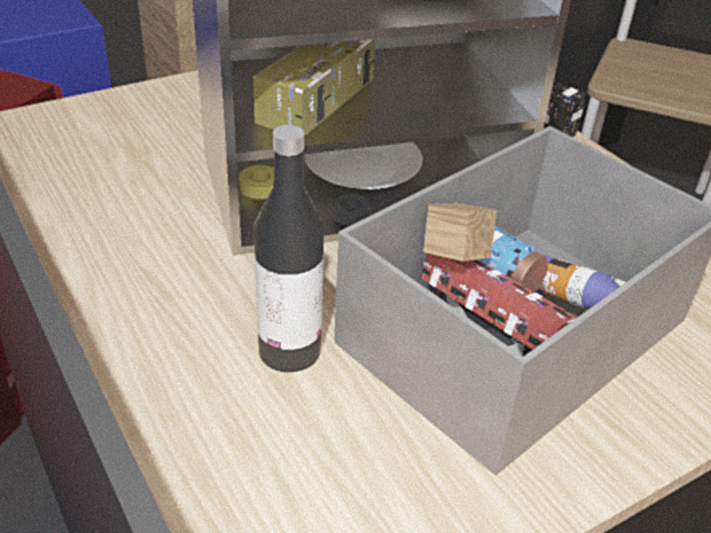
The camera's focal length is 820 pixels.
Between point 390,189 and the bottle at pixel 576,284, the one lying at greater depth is point 390,189.
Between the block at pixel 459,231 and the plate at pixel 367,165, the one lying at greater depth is the plate.
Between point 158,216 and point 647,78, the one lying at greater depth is point 647,78.
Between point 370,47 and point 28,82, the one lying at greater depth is point 28,82.
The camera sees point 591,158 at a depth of 107.2 cm.
